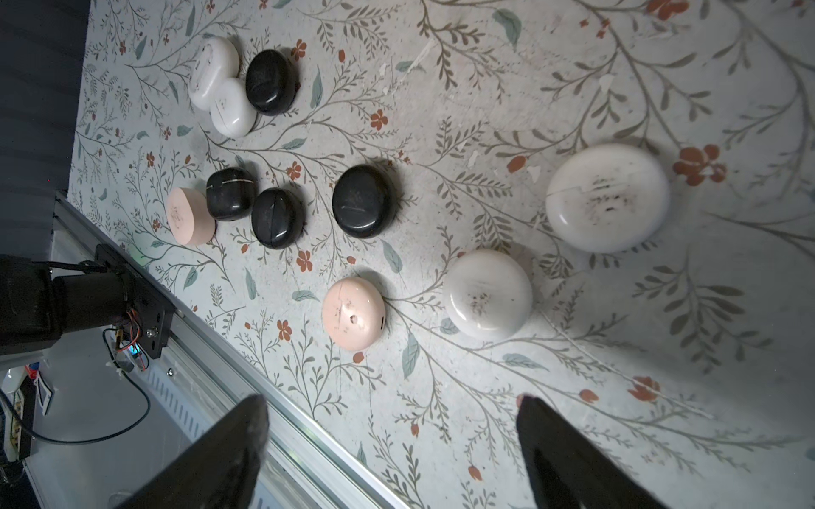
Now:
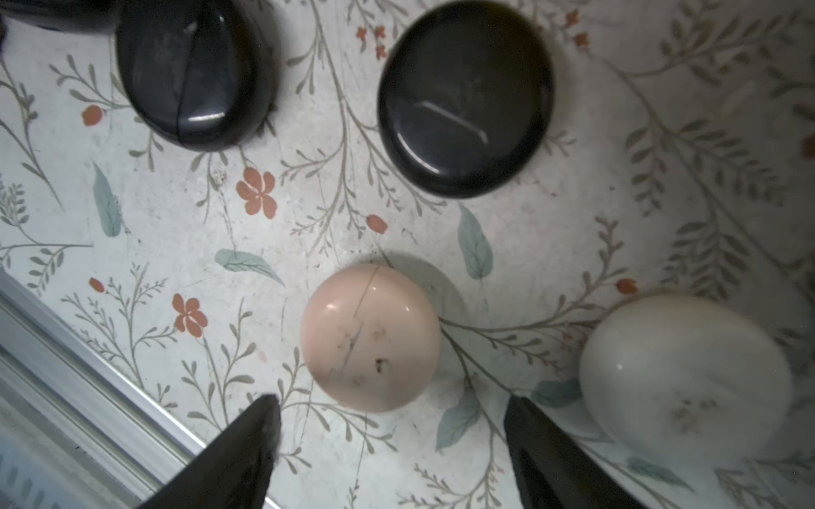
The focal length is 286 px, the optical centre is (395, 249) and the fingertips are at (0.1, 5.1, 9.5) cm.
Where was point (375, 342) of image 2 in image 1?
[348, 308]
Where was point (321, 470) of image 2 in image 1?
[352, 408]
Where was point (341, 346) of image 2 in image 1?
[336, 314]
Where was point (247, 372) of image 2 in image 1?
[311, 355]
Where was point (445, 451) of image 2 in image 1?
[409, 378]
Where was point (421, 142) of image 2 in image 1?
[349, 220]
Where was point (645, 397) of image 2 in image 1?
[457, 301]
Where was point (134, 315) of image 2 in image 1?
[263, 337]
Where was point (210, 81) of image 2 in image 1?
[279, 221]
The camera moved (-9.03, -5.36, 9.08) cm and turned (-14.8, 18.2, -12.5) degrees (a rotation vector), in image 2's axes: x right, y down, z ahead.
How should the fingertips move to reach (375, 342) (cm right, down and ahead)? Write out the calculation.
In image 1: (348, 308)
Lens distortion: small
With the camera's turn undone = (348, 308) rotated by (14.8, -18.2, 12.5) degrees = (243, 212)
Disparity in x = 243 − 375 = -132 px
Pixels from centre = 243 − 395 = -152 px
Depth = (focal length × move right − pixels from centre × move ahead) / disparity = (286 × (-9.03) − (-152) × 9.08) / (-132) = (-2582.58 − (-1380.16)) / (-132) = -1202.42 / (-132) = 9.1 cm
Right of the camera ≈ -0.6 cm
Down from the camera ≈ 2.8 cm
Offset = (right, down, depth) − fingertips = (-0.6, 2.8, 9.1) − (0.1, 5.1, 9.5) = (-0.7, -2.3, -0.4) cm
If I closed now, would that point be between the fingertips? no
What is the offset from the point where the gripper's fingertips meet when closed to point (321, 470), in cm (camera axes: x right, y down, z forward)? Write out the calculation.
In image 1: (352, 408)
Lens distortion: small
With the camera's turn undone = (352, 408) rotated by (14.8, -18.2, 12.5) degrees = (233, 312)
Disparity in y = 312 − 470 = -158 px
Pixels from centre = 312 − 249 = 63 px
Depth = (focal length × move down − pixels from centre × move ahead) / disparity = (286 × (-5.36) − 63 × 9.08) / (-158) = (-1532.96 − 572.04) / (-158) = -2105 / (-158) = 13.3 cm
Right of the camera ≈ -3.4 cm
Down from the camera ≈ 9.6 cm
Offset = (right, down, depth) − fingertips = (-3.4, 9.6, 13.3) − (0.1, 5.1, 9.5) = (-3.5, 4.5, 3.8) cm
If I closed now, would that point be between the fingertips? no
